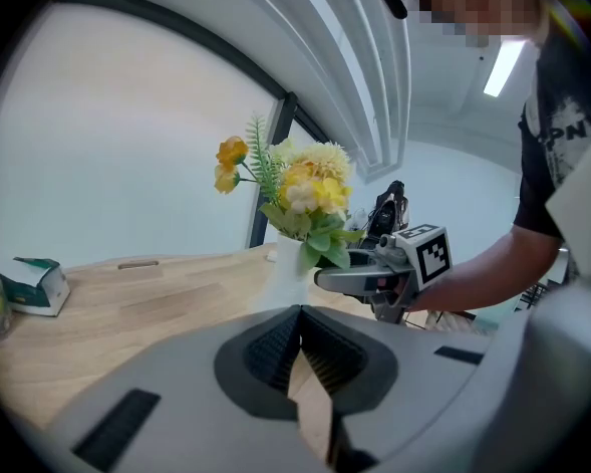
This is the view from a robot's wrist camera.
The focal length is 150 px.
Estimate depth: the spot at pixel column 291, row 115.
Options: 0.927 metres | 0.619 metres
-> 0.927 metres
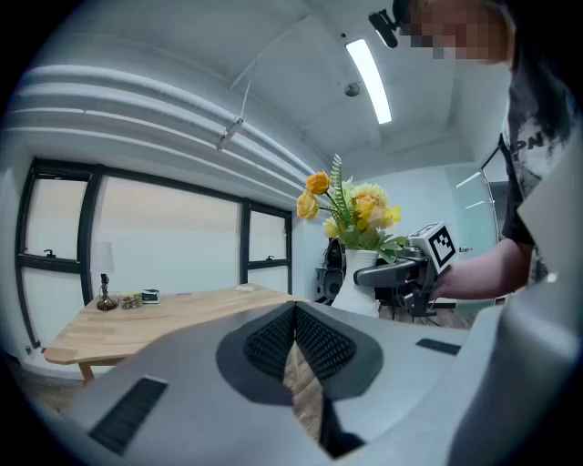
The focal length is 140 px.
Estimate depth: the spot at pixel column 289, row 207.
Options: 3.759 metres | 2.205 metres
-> 2.205 metres
